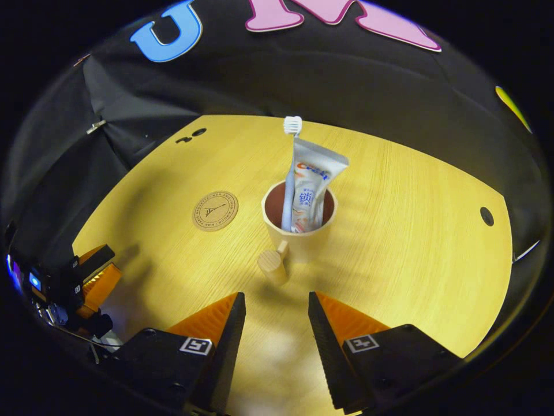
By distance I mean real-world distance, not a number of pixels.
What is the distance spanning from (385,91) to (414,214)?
27.1 centimetres

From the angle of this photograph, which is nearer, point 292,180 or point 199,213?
point 292,180

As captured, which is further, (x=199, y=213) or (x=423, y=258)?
(x=199, y=213)

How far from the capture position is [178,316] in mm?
198

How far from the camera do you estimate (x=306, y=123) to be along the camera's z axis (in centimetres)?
46.9

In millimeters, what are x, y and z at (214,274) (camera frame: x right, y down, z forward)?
(-88, 107, 238)

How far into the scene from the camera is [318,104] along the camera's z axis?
0.382 meters

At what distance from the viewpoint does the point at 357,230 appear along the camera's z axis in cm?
24.7

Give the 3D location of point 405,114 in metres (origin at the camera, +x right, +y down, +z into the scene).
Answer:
(0.268, -0.223, 0.267)

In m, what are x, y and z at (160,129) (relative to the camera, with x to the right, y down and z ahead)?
(-0.536, -0.421, 0.665)

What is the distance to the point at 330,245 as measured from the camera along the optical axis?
0.241 meters

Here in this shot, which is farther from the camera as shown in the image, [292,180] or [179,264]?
[179,264]

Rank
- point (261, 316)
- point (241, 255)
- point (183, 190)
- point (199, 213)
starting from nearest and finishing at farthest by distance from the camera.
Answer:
point (261, 316) → point (241, 255) → point (199, 213) → point (183, 190)

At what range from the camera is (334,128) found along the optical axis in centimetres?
43.1

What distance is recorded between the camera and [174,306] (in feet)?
0.685

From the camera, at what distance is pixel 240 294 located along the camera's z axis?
134mm

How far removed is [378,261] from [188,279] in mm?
273

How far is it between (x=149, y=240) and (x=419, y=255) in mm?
466

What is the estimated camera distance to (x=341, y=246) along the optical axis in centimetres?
23.7

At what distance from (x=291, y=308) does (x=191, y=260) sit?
0.559 feet

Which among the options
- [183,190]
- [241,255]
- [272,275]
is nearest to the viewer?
[272,275]

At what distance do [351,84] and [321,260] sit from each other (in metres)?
0.378

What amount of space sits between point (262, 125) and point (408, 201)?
17.43 inches
